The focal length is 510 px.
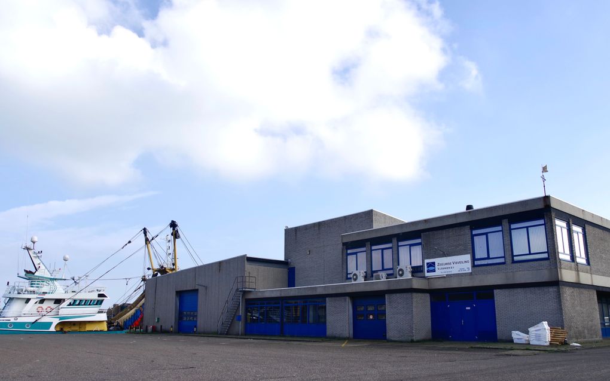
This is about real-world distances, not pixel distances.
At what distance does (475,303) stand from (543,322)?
399 cm

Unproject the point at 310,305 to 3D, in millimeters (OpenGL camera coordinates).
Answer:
(329, -7422, -32969)

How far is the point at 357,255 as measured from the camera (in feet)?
110

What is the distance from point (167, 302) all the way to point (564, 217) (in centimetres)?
3404

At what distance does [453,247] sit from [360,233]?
6969 millimetres

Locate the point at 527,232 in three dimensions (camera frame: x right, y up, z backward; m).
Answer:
(10.99, -2.10, -25.17)

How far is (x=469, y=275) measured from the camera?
2659cm

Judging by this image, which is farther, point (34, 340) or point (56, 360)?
point (34, 340)

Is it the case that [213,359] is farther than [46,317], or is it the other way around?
[46,317]

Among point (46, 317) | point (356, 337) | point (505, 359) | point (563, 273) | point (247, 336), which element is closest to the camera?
point (505, 359)

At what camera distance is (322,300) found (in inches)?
1267

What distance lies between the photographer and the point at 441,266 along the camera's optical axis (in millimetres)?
28297

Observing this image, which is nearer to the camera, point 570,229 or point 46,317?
point 570,229

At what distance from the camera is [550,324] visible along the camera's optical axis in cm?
2312

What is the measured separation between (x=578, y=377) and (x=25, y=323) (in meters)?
48.4

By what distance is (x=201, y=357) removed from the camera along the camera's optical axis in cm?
1761

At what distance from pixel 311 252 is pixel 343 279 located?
4.53 m

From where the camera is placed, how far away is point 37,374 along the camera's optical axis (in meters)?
12.9

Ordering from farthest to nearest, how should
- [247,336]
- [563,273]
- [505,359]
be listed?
[247,336] → [563,273] → [505,359]

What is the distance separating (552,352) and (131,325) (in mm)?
44381

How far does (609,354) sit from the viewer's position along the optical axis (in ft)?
55.6

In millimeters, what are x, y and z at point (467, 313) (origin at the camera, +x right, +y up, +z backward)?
(8386, -6363, -26344)

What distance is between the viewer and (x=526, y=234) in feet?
82.7
